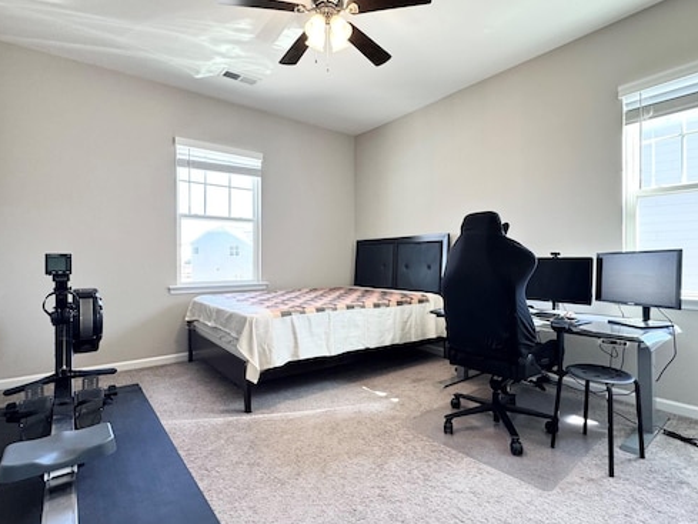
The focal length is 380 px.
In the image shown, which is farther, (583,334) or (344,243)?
(344,243)

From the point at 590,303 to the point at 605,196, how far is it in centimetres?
90

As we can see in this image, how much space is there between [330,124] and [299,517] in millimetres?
4593

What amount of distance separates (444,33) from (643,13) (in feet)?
4.72

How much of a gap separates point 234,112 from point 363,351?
3.13 metres

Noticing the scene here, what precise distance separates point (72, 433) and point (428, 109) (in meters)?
4.35

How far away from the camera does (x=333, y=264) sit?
5345mm

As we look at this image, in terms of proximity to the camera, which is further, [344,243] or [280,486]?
[344,243]

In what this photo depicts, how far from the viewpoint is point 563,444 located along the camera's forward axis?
216 centimetres

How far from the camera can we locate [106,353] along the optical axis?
3.73 m

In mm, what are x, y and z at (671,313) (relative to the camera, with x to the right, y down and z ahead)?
(2291, 364, 2540)

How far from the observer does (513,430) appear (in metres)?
2.15

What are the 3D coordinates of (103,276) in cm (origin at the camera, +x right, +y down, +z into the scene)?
(-232, 14, 372)

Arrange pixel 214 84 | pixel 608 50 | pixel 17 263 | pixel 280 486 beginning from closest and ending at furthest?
pixel 280 486 < pixel 608 50 < pixel 17 263 < pixel 214 84

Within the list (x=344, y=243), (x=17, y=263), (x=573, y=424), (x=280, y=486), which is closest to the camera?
(x=280, y=486)

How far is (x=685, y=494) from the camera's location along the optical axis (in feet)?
5.45

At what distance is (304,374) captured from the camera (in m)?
3.57

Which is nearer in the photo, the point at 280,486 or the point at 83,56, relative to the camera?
the point at 280,486

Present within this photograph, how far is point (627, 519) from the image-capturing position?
152cm

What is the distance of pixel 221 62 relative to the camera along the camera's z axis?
355cm

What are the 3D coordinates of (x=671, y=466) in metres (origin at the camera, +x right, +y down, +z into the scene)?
(1.71, 1.08, 1.89)

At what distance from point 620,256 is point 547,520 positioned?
1803 millimetres

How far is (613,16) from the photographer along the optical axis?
8.99ft
